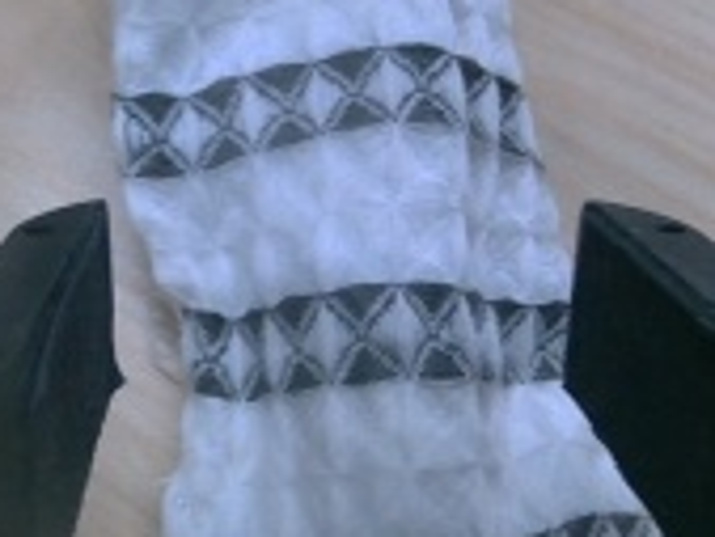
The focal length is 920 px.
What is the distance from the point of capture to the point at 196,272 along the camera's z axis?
5.82 inches

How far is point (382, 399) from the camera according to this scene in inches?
5.08

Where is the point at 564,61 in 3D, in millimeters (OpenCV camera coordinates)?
(39, -40, 179)

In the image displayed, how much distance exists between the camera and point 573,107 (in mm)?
176

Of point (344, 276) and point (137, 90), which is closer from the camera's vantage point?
point (344, 276)

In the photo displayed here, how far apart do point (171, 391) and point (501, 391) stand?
0.171 feet

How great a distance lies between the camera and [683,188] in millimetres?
174

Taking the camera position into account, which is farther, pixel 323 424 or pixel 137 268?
pixel 137 268

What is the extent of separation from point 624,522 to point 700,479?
0.180ft

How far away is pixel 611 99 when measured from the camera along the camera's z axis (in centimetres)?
17.8

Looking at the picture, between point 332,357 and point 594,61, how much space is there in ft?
0.280

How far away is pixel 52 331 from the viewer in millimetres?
73

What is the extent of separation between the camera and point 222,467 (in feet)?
0.446

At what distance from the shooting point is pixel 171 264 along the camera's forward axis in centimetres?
14.9

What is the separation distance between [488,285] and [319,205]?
0.096 ft

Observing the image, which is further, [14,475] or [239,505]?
[239,505]

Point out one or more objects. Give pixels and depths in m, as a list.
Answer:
- cloth (340,281): 0.138 m

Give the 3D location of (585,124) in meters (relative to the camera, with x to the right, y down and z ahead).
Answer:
(0.042, -0.027, 0.175)
